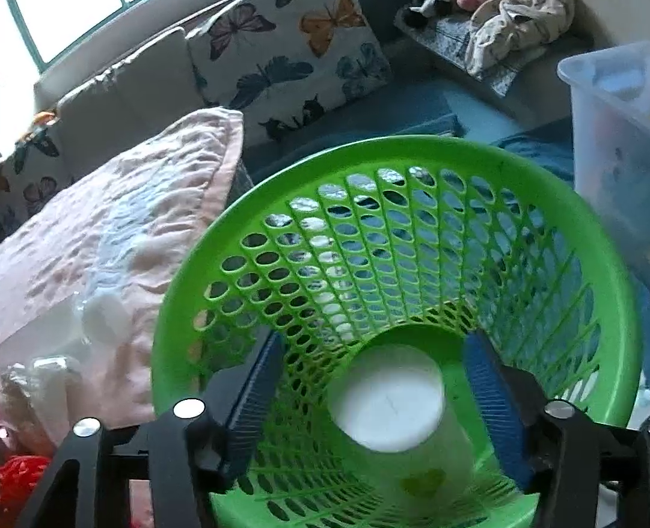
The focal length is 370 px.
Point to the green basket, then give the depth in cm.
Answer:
(401, 189), 27.6 cm

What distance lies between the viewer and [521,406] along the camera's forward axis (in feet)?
0.243

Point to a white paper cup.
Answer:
[401,419]

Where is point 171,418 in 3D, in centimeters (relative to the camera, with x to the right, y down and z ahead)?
(-3.6, 3.5, 7.5)

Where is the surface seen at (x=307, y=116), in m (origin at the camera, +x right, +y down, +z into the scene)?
(-0.060, -0.440, 1.058)

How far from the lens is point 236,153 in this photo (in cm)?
41.4

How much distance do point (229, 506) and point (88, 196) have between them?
51.1cm

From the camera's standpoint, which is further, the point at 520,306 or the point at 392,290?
the point at 392,290

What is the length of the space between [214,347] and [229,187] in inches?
7.16

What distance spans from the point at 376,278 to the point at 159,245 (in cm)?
20.1

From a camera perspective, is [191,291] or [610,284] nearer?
[610,284]

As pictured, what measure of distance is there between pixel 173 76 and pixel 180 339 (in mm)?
1071

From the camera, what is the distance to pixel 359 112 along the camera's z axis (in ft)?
3.257

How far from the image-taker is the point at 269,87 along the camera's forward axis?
1012 mm

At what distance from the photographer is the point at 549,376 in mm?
212

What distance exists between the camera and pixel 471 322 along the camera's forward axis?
356mm

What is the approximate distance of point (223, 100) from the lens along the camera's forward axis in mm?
1033

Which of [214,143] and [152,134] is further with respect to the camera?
[152,134]

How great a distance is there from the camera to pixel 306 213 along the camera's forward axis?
28.0 centimetres
